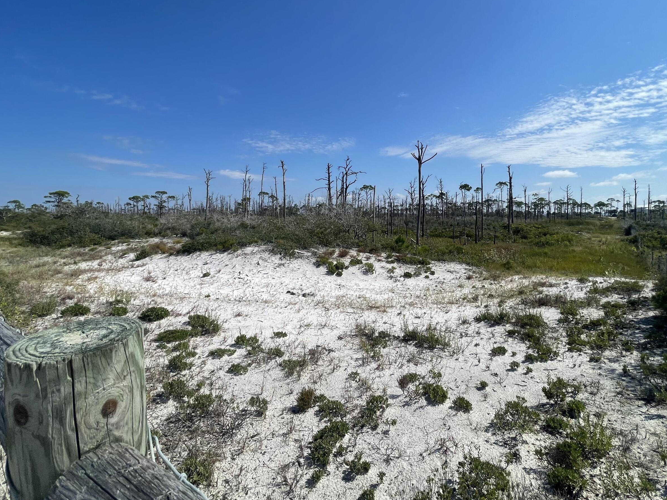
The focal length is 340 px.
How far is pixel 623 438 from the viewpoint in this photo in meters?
4.45

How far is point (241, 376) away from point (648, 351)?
860 centimetres

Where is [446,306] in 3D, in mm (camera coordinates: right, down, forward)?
(3888, 1901, 11360)

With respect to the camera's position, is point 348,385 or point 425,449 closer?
point 425,449

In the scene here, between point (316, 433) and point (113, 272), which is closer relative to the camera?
point (316, 433)

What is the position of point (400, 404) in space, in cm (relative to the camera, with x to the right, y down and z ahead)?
(114, 254, 572)

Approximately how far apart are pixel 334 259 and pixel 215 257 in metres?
6.22

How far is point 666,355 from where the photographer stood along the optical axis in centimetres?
625

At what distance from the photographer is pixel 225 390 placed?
20.7 feet

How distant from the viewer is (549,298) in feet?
36.1

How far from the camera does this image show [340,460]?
457cm

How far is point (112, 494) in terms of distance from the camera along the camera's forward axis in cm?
102

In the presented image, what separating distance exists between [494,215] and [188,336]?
69.6m

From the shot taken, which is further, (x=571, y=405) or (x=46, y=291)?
(x=46, y=291)

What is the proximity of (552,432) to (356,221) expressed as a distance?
20351mm

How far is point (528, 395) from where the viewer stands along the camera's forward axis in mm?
5776

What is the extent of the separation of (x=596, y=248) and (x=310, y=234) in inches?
886

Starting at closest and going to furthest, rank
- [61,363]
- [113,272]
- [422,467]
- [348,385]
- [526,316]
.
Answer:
[61,363]
[422,467]
[348,385]
[526,316]
[113,272]

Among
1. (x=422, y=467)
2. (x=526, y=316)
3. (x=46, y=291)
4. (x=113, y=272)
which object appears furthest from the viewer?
(x=113, y=272)

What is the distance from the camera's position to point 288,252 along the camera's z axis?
18486 mm

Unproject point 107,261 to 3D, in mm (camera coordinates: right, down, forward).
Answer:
(-11625, 525, 19061)

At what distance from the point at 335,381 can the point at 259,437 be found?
179 cm

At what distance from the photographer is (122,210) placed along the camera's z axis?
60459 millimetres
